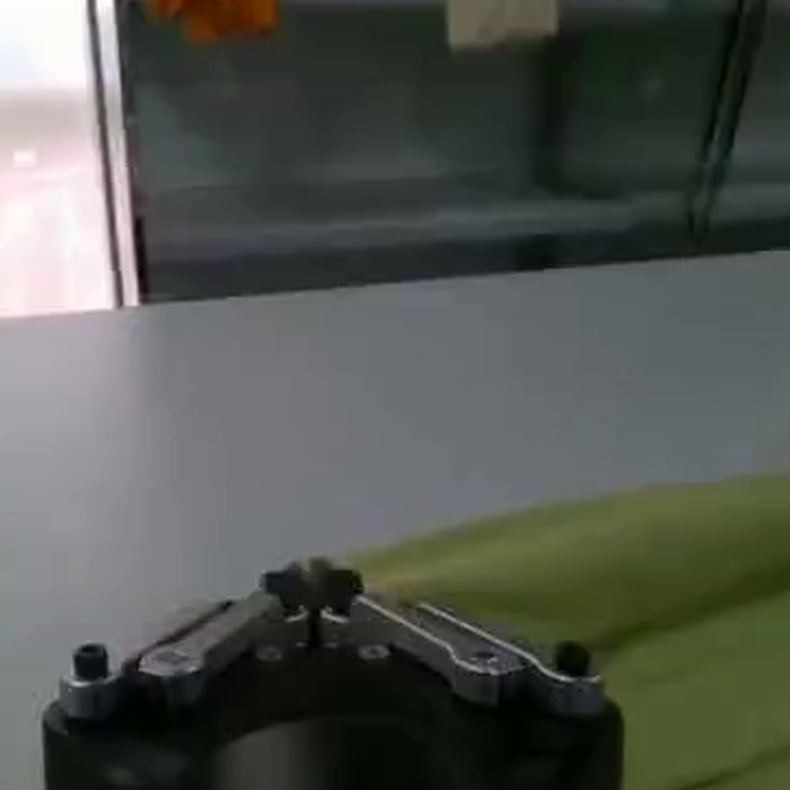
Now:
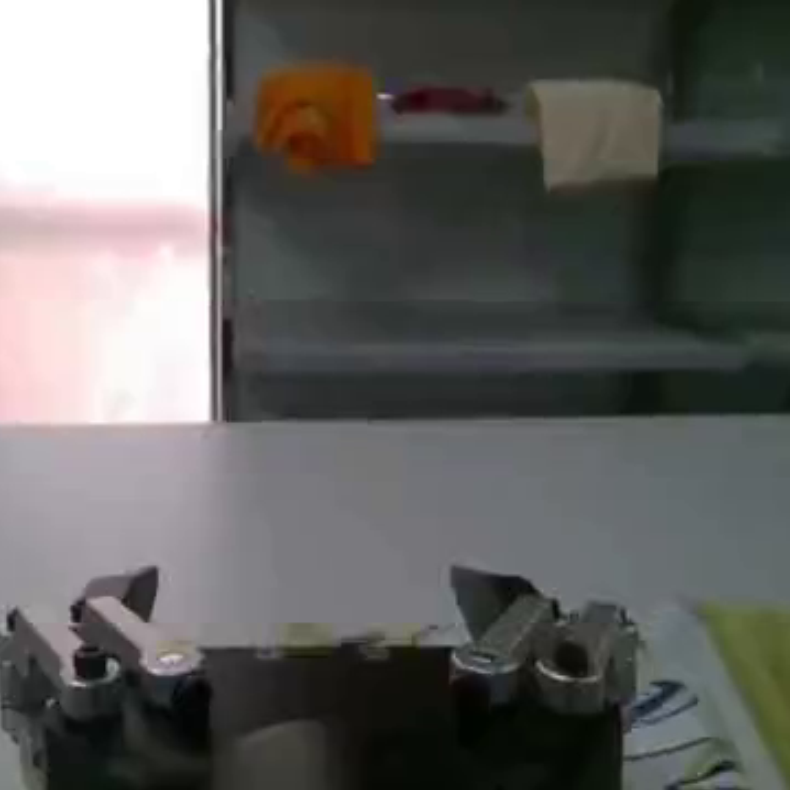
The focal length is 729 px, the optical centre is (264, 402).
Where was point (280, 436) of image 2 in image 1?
[230, 314]
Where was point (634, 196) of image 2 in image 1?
[527, 64]
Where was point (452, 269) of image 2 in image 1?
[352, 145]
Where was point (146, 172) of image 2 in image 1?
[15, 50]
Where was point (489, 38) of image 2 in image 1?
out of view
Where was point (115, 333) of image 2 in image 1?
[0, 234]
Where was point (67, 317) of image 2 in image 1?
out of view
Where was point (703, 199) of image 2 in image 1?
[590, 62]
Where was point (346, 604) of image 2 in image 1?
[353, 465]
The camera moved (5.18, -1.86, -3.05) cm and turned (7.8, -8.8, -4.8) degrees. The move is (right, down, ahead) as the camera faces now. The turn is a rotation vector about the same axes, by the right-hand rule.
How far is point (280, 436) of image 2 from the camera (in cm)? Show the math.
Same point in image 1: (230, 314)
Lens distortion: small
Corrected for the turn = (230, 314) rotated by (-7.8, 8.8, 4.8) degrees = (346, 416)
Parallax in x = 346 - 280 = 66 px
Pixels from centre = 346 - 264 = 82 px
Depth = (focal length * move right - pixels from centre * move ahead) / parallax = (729 * 5.18 - 82 * (-3.05)) / 66 = (3776.22 - (-250.1)) / 66 = 4026.32 / 66 = 61.0 cm
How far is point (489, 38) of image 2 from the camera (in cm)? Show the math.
Same point in image 1: out of view, so can't triangulate
Depth by eye ≈ 144.4 cm
